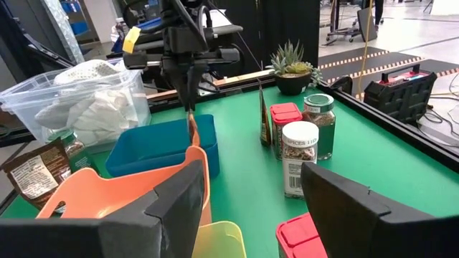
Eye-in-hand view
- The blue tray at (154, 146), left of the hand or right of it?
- Left
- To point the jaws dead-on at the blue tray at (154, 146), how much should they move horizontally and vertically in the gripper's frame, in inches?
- Left: 6.8in, then down: 5.8in
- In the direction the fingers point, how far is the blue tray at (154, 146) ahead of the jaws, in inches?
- Approximately 13.7in
